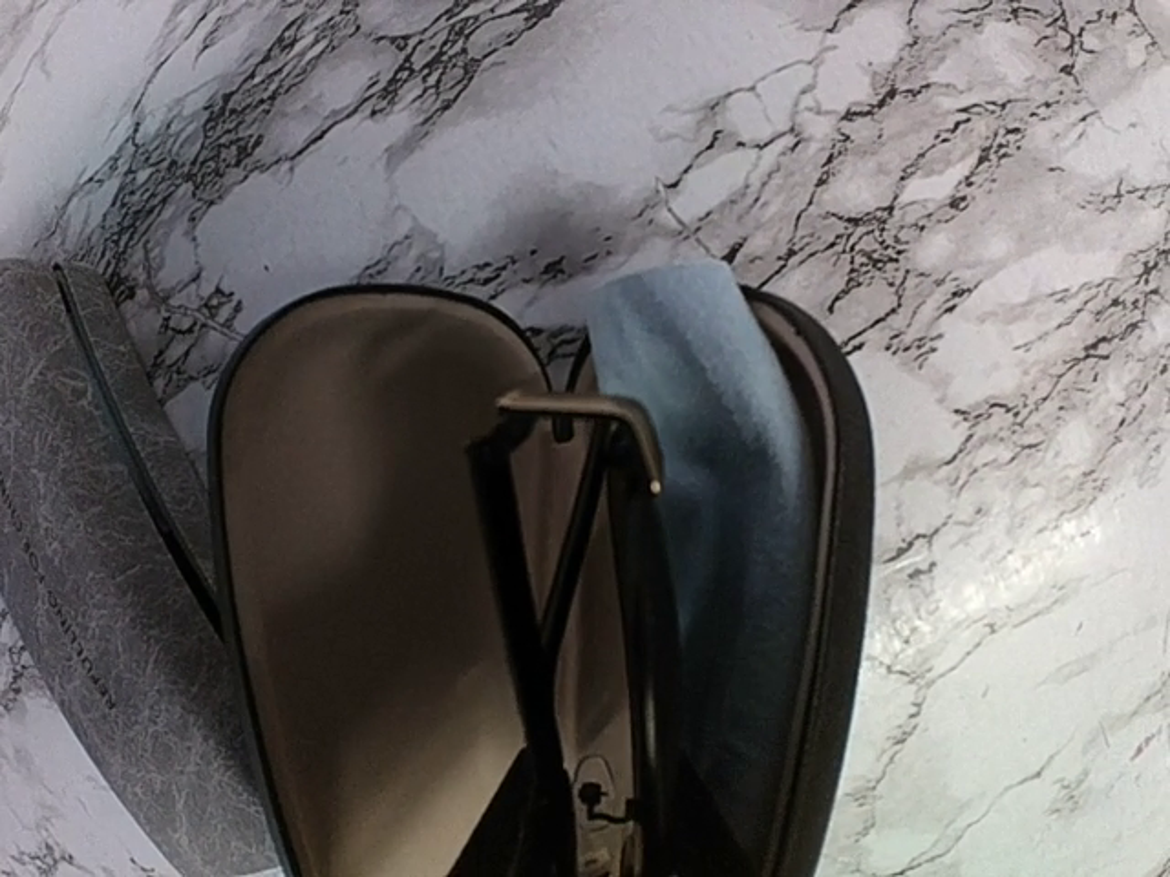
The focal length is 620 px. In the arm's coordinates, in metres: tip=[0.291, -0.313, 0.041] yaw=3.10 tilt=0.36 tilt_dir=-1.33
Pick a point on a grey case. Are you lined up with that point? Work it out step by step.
Grey case: pixel (106, 580)
Spot straight below the gripper: (618, 687)
Gap right in the picture ~ -0.099 m
Gap up in the picture ~ 0.029 m
Picture right, in the arm's axes = (cos(yaw), sin(yaw)) = (cos(3.10), sin(3.10)) = (-0.999, 0.042)
Picture up, in the arm's axes = (-sin(yaw), cos(yaw)) = (-0.042, -0.999)
Move = gap right * picture right + gap up * picture up = -0.099 * (-0.999, 0.042) + 0.029 * (-0.042, -0.999) = (0.098, -0.033) m
Goal = tip + move = (0.291, -0.313) + (0.098, -0.033) = (0.389, -0.346) m
Distance to move = sqrt(0.098**2 + (-0.033)**2) = 0.103 m
Lined up (within 0.02 m)? 0.103 >= 0.02, so no
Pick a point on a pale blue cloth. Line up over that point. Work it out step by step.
Pale blue cloth: pixel (733, 384)
Spot straight below the gripper: (618, 687)
Gap right in the picture ~ 0.020 m
Gap up in the picture ~ 0.062 m
Picture right, in the arm's axes = (cos(yaw), sin(yaw)) = (cos(3.10), sin(3.10)) = (-0.999, 0.042)
Picture up, in the arm's axes = (-sin(yaw), cos(yaw)) = (-0.042, -0.999)
Move = gap right * picture right + gap up * picture up = 0.020 * (-0.999, 0.042) + 0.062 * (-0.042, -0.999) = (-0.023, -0.061) m
Goal = tip + move = (0.291, -0.313) + (-0.023, -0.061) = (0.268, -0.374) m
Distance to move = sqrt((-0.023)**2 + (-0.061)**2) = 0.065 m
Lined up before the move (within 0.02 m)? 0.065 >= 0.02, so no
